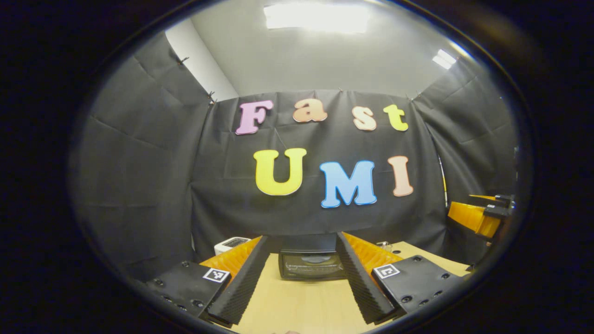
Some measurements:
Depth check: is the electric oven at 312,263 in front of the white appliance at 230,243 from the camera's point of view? yes
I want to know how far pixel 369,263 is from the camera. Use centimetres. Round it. Pixel 369,263 sits about 8cm away.
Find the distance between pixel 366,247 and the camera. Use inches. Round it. 4in, roughly.
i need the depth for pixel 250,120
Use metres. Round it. It's 1.17m away.
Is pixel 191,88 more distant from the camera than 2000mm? no
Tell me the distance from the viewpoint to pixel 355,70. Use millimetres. The camera is 1880mm from pixel 355,70.
